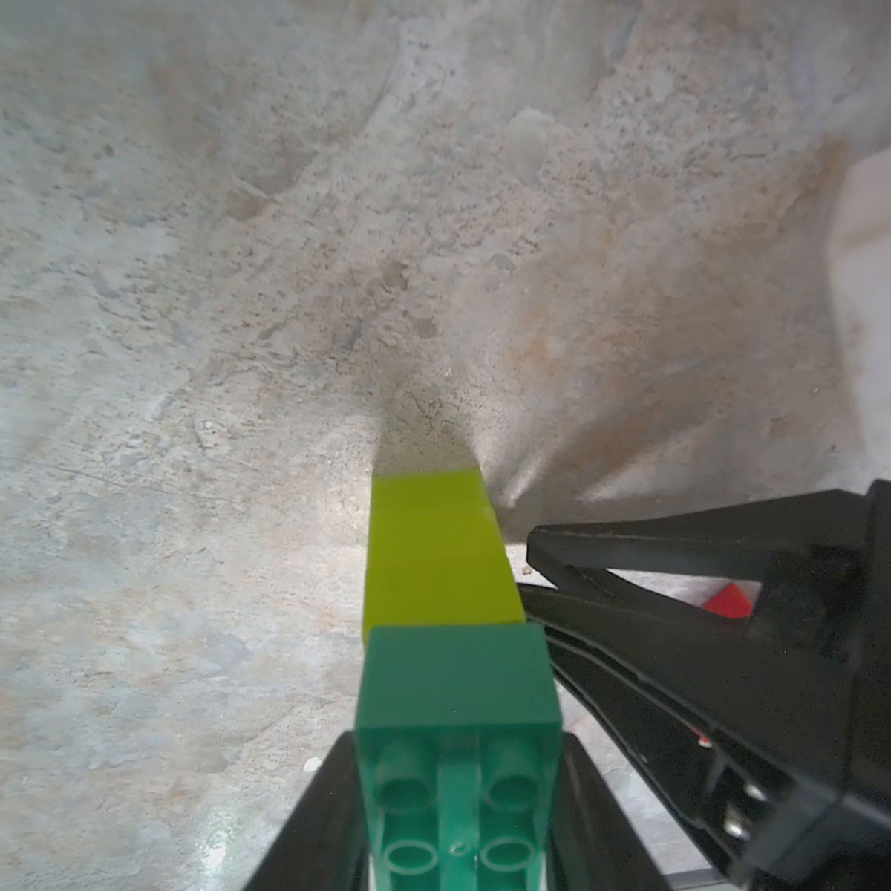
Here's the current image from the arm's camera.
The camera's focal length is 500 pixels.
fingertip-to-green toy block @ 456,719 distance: 3.3 centimeters.
